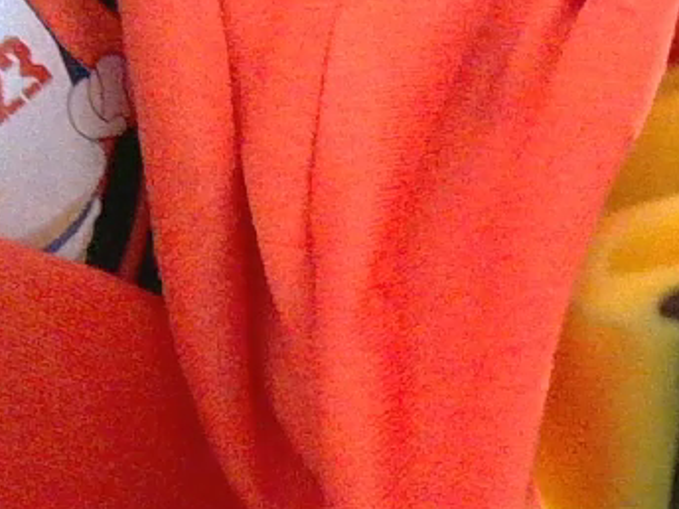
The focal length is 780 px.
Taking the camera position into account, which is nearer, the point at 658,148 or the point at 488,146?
the point at 488,146

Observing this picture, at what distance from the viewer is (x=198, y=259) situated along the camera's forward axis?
0.085 meters

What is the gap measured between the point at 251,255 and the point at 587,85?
39mm

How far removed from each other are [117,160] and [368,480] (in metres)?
0.048

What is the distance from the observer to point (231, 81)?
0.088 metres

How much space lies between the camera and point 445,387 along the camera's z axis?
67mm

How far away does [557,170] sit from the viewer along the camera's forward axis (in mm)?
71

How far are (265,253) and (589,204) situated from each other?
32 millimetres

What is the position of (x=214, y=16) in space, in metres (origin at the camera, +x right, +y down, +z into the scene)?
(-0.013, -0.026, 0.087)

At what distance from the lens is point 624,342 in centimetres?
5.9

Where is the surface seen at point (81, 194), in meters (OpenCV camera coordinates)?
(-0.028, -0.007, 0.089)

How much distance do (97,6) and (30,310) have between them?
1.36 inches

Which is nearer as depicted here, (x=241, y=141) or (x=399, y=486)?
(x=399, y=486)

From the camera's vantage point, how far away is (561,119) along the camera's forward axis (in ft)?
0.239

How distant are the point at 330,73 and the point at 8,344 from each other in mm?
42

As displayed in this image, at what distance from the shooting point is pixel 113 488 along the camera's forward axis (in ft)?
0.284

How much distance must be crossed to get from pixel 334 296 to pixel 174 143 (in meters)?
0.026

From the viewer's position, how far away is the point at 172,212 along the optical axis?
0.085 metres

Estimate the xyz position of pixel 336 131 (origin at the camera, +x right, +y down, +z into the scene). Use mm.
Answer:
(0, -12, 79)

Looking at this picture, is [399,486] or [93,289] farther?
[93,289]

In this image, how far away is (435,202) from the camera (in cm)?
7.6
